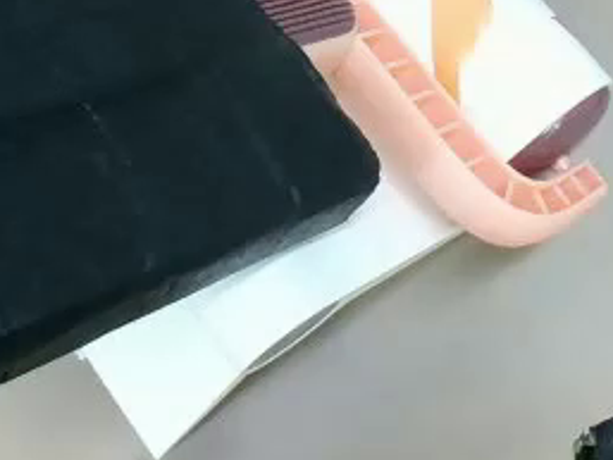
From the camera, how far is the black foam handle at x=82, y=132? No need to be exact.
Answer: 12 centimeters
Who is nearer to the camera, the surface at x=17, y=301 or the surface at x=478, y=199?
Answer: The surface at x=17, y=301
If I'm looking through this camera, how far away is the white roll at x=437, y=10? No need to be exact.
Answer: 19 centimeters
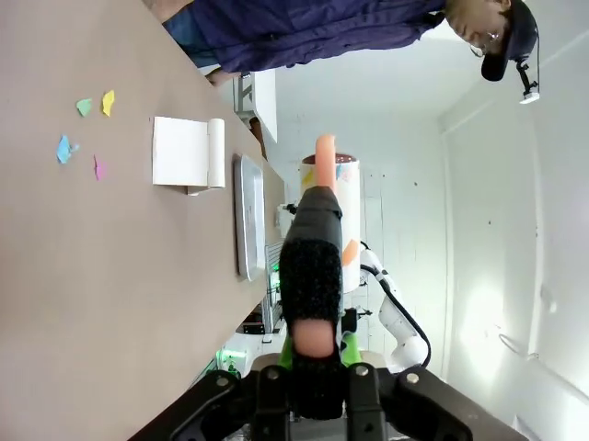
From the camera, how far is the surface at x=291, y=81? No need to be exact.
Answer: 349 centimeters
Who is nearer to the camera, the table at x=84, y=266 or the surface at x=546, y=197?
Answer: The table at x=84, y=266
If I'm looking through this camera, how far away is the scraps at x=84, y=107? No need to be exact.
Answer: 28 centimeters
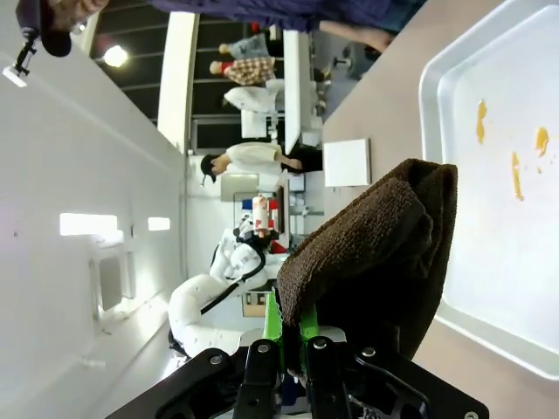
From the camera, how far is the cloth at x=376, y=253? No need to be exact.
Answer: 12 centimeters
Who is nearer to the camera, the surface at x=245, y=44 or the surface at x=175, y=44?
Answer: The surface at x=245, y=44
If I'm looking through this camera, how far away is the surface at x=369, y=88? No need to be exact.
Answer: 70 centimeters
